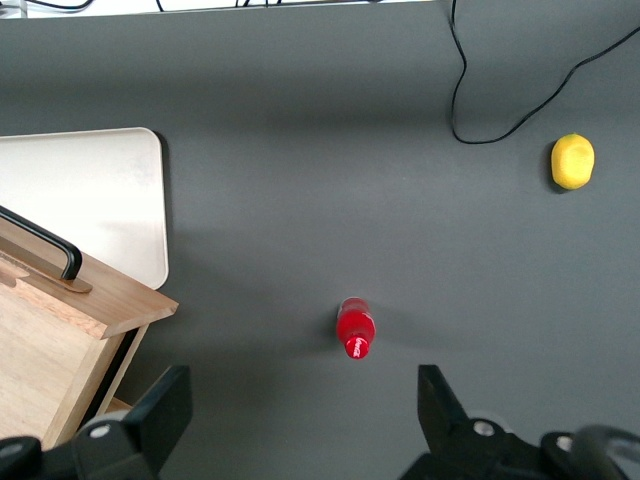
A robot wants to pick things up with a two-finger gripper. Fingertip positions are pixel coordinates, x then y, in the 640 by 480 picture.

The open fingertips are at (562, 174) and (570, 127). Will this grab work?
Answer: No

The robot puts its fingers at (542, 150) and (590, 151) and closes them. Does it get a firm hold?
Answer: Yes

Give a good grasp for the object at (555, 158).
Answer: [[537, 162], [594, 169]]

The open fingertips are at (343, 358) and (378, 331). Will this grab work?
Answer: Yes

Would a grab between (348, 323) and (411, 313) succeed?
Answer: No

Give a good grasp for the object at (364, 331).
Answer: [[328, 343], [383, 330]]

